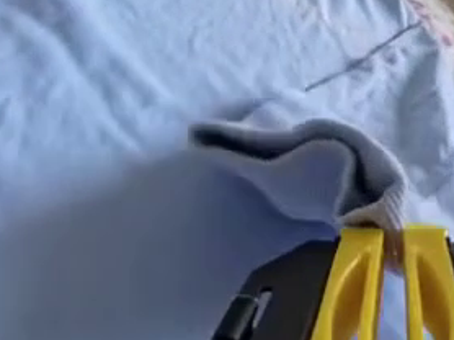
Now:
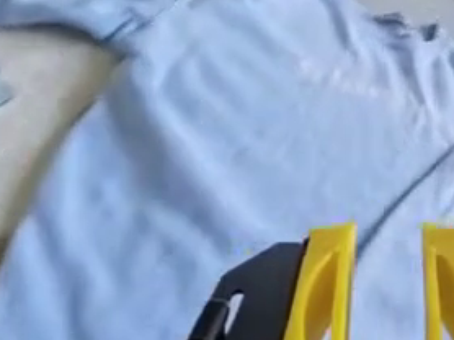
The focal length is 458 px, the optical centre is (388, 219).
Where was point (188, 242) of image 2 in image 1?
[44, 43]
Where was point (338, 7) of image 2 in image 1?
out of view
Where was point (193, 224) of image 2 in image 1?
[53, 32]
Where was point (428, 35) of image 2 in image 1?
out of view
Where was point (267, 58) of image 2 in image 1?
out of view
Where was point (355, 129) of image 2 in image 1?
[239, 5]
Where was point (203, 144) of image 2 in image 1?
out of view
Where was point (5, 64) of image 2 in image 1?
out of view
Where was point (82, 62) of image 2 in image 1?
out of view
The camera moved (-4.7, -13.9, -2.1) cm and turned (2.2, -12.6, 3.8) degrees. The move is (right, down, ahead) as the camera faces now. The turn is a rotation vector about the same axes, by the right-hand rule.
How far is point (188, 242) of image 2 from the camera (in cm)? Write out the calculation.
In image 1: (44, 43)
Lens distortion: too large to triangulate
Depth ≈ 39.2 cm
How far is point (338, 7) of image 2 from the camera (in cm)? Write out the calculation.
In image 1: out of view, so can't triangulate
Depth ≈ 90.1 cm
